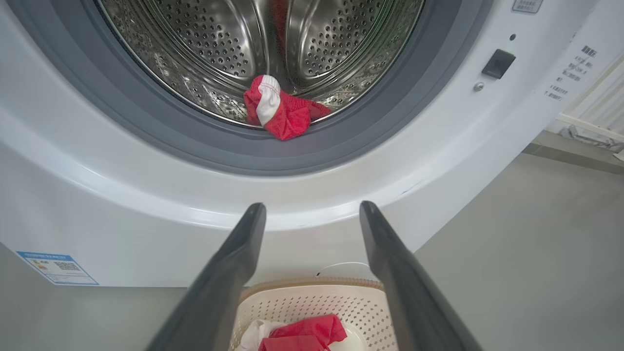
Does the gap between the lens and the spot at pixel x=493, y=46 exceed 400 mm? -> no
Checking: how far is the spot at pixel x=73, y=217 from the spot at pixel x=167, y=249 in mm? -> 108 mm
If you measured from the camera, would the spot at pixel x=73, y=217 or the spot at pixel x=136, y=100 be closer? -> the spot at pixel x=136, y=100
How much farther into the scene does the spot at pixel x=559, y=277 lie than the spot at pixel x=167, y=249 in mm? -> 365 mm
